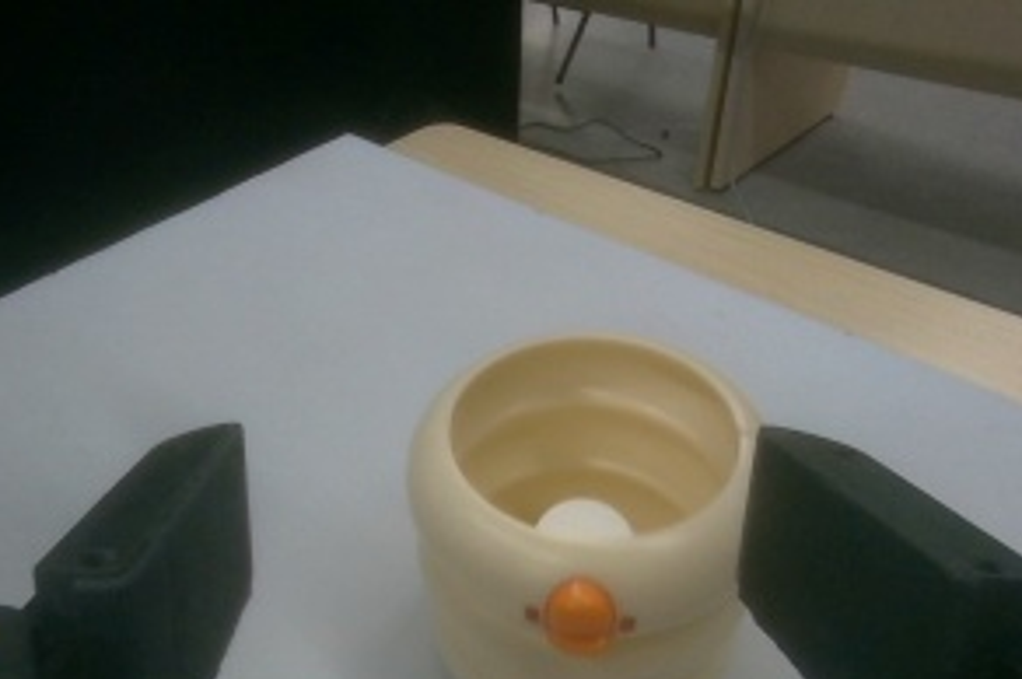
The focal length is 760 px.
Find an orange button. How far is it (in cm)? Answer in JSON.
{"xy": [579, 614], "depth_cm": 18.2}
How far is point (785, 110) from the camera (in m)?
1.923
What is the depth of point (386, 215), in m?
0.513
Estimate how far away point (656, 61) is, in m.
2.515
